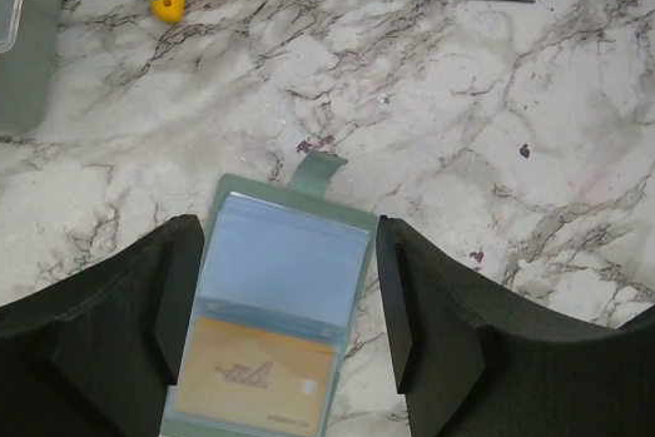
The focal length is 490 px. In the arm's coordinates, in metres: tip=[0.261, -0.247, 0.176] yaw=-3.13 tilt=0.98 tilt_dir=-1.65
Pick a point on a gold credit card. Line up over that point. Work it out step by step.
Gold credit card: pixel (251, 377)
Going straight down, the gripper lands at: (263, 223)
Gap right in the picture ≈ -0.007 m
Gap up in the picture ≈ -0.090 m
Picture right, in the arm's axes = (cos(yaw), sin(yaw)) = (cos(-3.13), sin(-3.13)) = (-1.000, -0.012)
Picture up, in the arm's axes = (-sin(yaw), cos(yaw)) = (0.012, -1.000)
Move = gap right × picture right + gap up × picture up = -0.007 × (-1.000, -0.012) + (-0.090) × (0.012, -1.000) = (0.006, 0.090) m
Target = tip + move = (0.261, -0.247) + (0.006, 0.090) = (0.267, -0.157) m
Length of the move = √(0.006² + 0.090²) = 0.090 m
Lined up before moving (within 0.02 m)? 0.090 ≥ 0.02, so no
